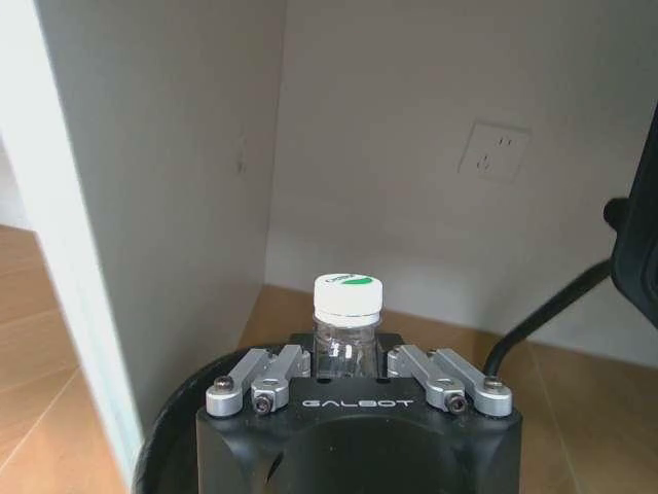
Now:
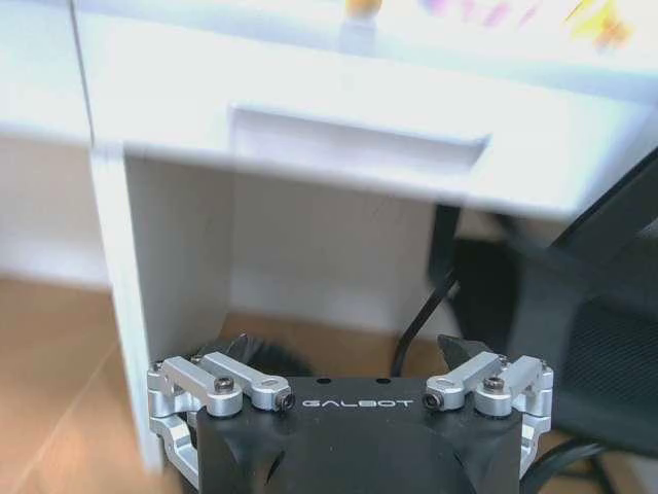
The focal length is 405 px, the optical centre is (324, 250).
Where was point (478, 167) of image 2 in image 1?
out of view
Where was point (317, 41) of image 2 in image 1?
out of view
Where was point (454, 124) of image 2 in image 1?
out of view
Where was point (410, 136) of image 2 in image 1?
out of view
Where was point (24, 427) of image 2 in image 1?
out of view
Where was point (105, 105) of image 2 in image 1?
out of view
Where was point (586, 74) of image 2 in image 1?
out of view
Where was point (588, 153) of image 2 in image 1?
out of view
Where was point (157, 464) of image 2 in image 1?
out of view
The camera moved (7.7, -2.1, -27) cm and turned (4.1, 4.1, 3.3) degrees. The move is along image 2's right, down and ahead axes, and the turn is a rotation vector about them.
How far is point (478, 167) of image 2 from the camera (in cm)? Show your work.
In image 1: out of view, so can't triangulate
Estimated depth ≈ 36.6 cm
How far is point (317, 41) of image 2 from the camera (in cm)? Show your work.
In image 1: out of view, so can't triangulate
Estimated depth ≈ 31.4 cm
